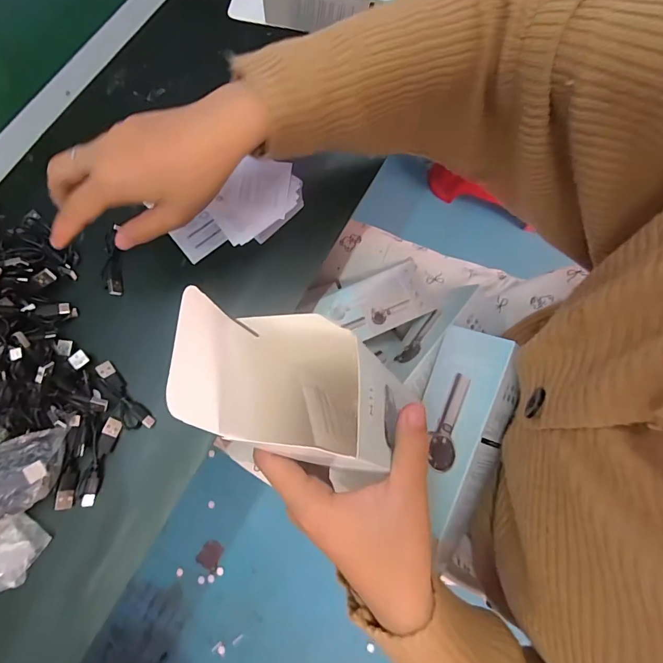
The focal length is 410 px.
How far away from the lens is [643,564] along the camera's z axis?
0.739ft

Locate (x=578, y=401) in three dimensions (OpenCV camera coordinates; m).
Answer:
(0.143, 0.037, 0.271)

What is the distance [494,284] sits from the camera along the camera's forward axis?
1.716 feet

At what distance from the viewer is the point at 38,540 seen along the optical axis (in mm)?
293

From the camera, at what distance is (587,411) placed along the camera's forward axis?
10.43 inches

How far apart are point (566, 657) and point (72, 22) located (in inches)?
28.43

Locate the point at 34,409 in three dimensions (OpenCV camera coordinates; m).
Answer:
(-0.218, 0.055, 0.281)

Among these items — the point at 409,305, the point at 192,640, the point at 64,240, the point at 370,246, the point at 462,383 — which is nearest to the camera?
the point at 64,240

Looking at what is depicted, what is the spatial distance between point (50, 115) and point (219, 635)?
1.06m

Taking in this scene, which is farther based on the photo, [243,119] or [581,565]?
[581,565]

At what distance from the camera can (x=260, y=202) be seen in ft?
1.08

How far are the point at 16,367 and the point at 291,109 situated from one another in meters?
0.26

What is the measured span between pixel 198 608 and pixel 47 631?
0.77 metres

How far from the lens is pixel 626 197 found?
28.9 cm

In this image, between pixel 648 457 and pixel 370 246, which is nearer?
pixel 648 457

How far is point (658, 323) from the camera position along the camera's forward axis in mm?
245

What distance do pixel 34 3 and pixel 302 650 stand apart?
1246 mm

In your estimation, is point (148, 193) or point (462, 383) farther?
point (462, 383)

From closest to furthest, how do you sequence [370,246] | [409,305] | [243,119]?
[243,119] < [409,305] < [370,246]

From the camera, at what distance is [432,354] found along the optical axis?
0.40m

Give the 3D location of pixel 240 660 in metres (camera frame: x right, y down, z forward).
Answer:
(-0.210, 0.694, 0.954)

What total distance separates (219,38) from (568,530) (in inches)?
20.01

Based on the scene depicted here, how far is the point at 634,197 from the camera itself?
0.28 m
